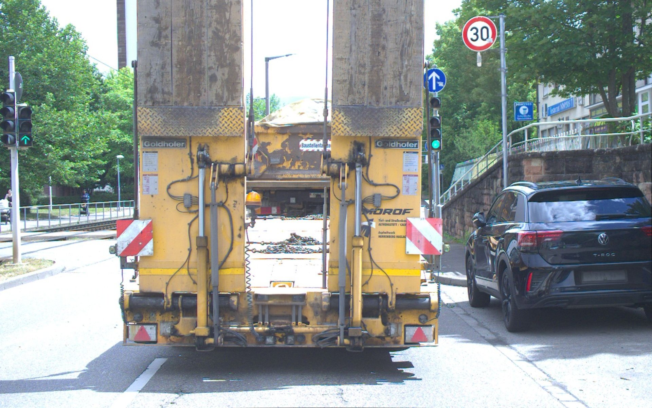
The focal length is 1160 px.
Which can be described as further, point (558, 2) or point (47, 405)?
point (558, 2)

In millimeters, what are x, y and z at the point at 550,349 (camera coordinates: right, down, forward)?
(2165, 1418, 11095)

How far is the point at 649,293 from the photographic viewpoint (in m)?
11.4

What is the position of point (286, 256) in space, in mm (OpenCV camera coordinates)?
(-364, 548, 11301)

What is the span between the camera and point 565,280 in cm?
1157

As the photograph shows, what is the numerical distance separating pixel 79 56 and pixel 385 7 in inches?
2217

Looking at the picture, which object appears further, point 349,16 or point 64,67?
point 64,67

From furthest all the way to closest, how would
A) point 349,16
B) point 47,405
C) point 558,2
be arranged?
point 558,2, point 349,16, point 47,405

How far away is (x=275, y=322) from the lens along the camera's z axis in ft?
30.9

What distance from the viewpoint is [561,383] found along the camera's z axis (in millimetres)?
9287

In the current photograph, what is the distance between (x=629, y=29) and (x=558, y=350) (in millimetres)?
12499

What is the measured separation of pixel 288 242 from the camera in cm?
1374

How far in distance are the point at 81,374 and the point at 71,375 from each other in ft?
1.25

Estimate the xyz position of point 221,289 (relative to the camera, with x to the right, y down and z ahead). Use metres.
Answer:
(-0.78, 0.68, 8.89)

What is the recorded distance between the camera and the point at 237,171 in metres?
9.01

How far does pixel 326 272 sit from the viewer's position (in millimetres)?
9915

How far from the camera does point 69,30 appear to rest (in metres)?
68.9

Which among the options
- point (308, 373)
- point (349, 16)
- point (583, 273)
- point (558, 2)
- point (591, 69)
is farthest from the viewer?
point (591, 69)

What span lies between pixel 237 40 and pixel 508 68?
11.5 m

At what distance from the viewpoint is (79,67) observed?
209 ft

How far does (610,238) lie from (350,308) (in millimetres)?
3740

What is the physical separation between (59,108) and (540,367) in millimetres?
53122

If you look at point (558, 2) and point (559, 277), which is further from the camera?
point (558, 2)
